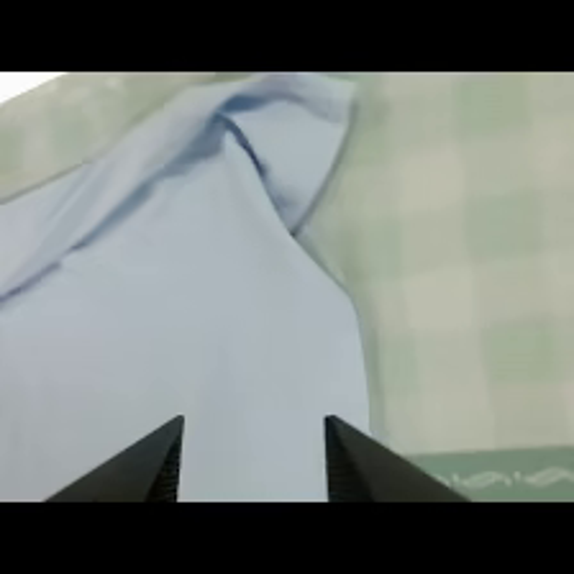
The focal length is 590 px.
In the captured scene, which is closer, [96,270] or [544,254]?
[544,254]

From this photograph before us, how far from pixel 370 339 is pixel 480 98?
0.166m

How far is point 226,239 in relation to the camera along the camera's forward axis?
436mm

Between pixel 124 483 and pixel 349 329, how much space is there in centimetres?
28.2

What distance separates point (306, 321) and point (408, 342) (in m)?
0.072

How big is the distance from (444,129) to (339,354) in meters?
0.161

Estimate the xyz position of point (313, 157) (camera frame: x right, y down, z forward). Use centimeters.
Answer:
(4.5, -11.2, 40.9)

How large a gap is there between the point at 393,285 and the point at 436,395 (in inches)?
3.01

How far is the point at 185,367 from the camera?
0.456 m

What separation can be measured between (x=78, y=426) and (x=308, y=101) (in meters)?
0.316

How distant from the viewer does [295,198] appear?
1.365 ft

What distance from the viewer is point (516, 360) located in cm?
35.6

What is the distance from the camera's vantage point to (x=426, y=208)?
1.240 ft

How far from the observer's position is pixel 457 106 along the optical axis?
0.372 meters

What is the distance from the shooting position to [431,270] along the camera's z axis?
37.7 centimetres

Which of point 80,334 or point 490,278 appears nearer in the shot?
point 490,278

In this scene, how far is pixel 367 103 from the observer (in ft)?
1.299

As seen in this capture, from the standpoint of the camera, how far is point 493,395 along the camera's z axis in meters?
0.363

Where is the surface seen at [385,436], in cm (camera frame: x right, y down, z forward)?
(9.1, 7.9, 39.1)

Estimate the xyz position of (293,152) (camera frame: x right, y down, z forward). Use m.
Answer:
(0.031, -0.118, 0.415)
